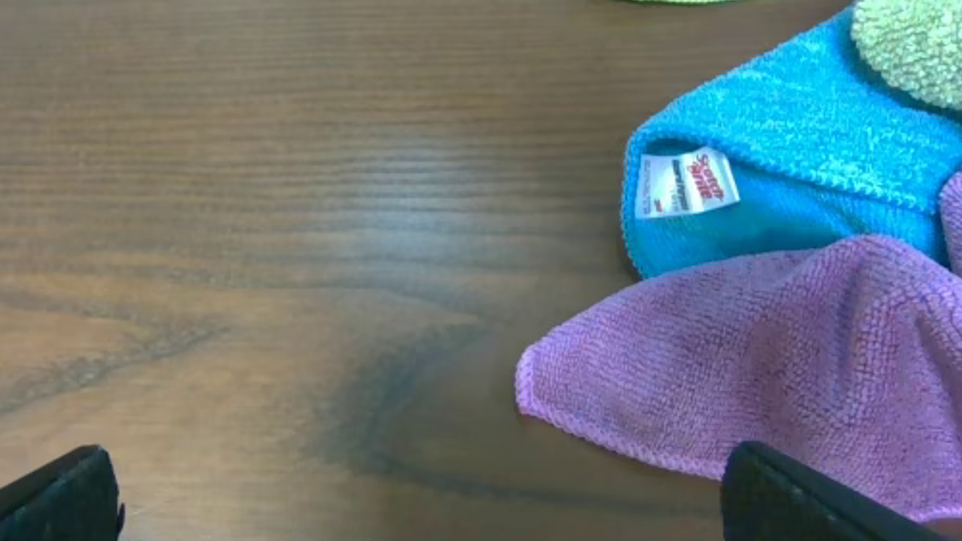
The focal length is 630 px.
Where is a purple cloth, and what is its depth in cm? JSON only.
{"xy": [841, 353], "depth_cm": 14.3}
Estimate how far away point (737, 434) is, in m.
0.159
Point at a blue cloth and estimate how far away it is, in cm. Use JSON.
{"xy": [845, 153], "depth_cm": 18.0}
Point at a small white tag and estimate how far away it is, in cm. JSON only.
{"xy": [687, 181], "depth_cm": 19.8}
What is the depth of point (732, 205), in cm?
19.2
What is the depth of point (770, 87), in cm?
20.2
